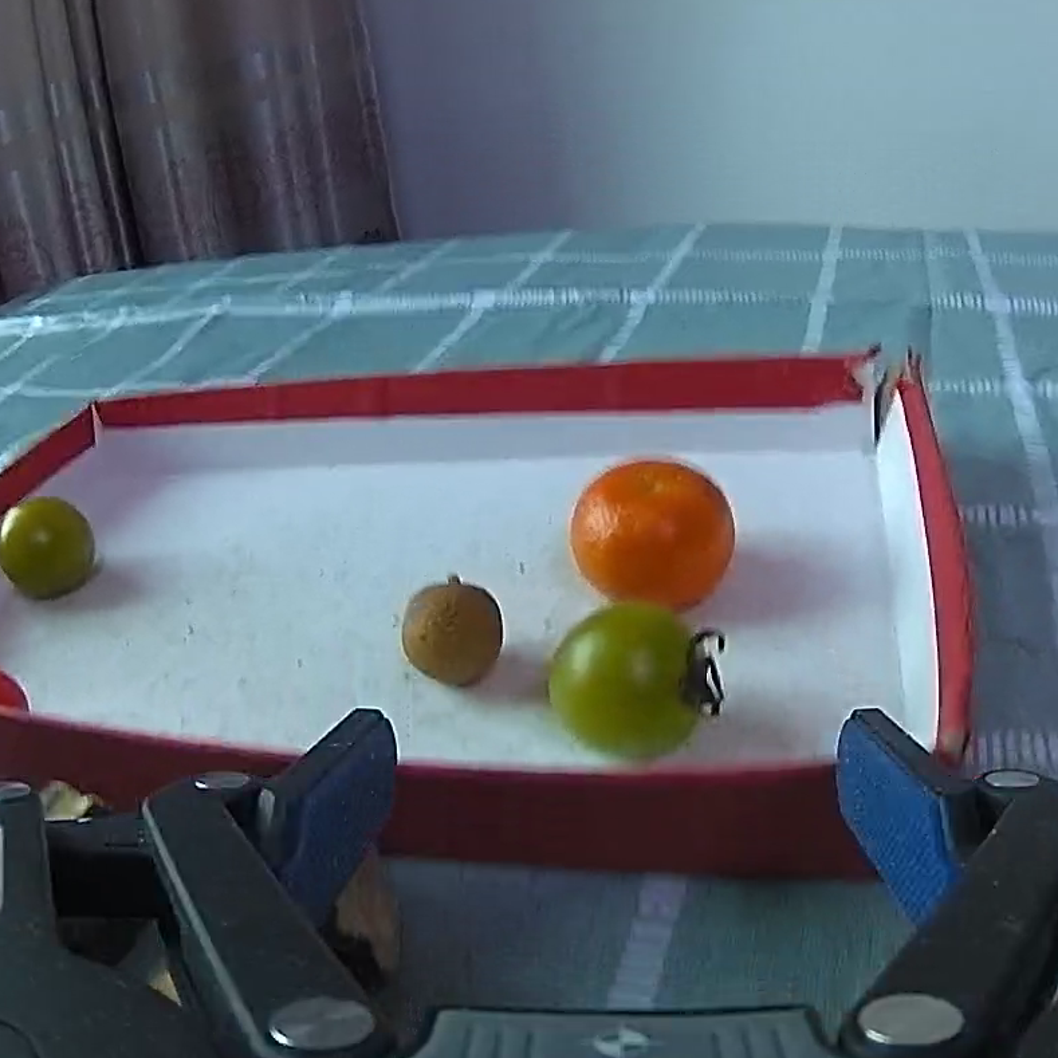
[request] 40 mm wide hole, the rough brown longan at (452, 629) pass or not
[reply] Yes
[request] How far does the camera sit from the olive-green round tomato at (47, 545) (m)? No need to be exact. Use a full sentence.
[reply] Along the camera's viewing axis, the olive-green round tomato at (47, 545) is 0.29 m out.
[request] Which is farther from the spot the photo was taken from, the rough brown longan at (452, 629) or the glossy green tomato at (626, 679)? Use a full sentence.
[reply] Measured from the camera, the farther of the rough brown longan at (452, 629) and the glossy green tomato at (626, 679) is the rough brown longan.
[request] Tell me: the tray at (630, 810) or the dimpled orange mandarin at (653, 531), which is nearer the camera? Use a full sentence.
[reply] Comparing the tray at (630, 810) and the dimpled orange mandarin at (653, 531), the smaller distance from the camera belongs to the tray.
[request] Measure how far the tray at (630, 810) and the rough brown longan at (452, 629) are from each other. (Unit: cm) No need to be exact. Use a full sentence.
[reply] From the tray at (630, 810) to the rough brown longan at (452, 629) it is 8 cm.
